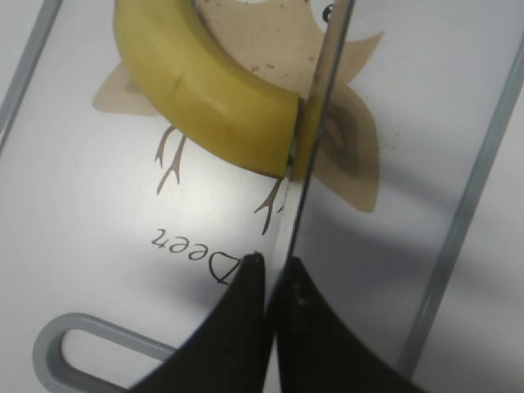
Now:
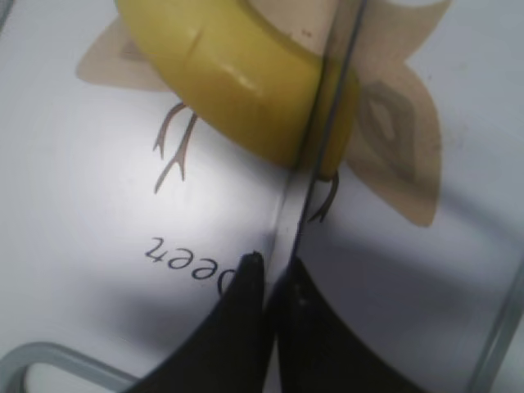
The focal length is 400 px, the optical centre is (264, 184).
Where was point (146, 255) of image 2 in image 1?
[153, 242]
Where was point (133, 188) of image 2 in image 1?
[140, 191]
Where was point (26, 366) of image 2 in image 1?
[63, 332]
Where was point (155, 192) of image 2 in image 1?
[157, 194]
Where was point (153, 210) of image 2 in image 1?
[156, 207]
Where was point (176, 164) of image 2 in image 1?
[172, 171]
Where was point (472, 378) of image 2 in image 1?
[414, 331]
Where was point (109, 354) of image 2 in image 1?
[127, 320]
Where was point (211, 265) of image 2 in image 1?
[203, 249]
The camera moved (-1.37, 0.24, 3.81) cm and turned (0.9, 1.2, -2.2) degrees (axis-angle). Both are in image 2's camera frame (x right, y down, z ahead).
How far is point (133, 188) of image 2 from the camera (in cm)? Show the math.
In image 1: (140, 191)
Lens distortion: small
Corrected for the turn = (140, 191) rotated by (-0.9, -1.2, 2.2) degrees = (130, 192)
Shift in y = 192 - 188 = 4 px, too small to triangulate
Depth ≈ 13.5 cm
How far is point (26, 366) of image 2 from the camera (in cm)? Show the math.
In image 1: (63, 332)
Lens distortion: small
Corrected for the turn = (63, 332) rotated by (-0.9, -1.2, 2.2) degrees = (45, 333)
Shift in y = 333 - 366 = -33 px
Pixels from centre = 333 - 184 = 149 px
Depth = (focal length × move down - pixels from centre × move ahead) / shift = (400 × 0.24 - 149 × 3.81) / (-33) = (96 - 567.69) / (-33) = -471.69 / (-33) = 14.3 cm
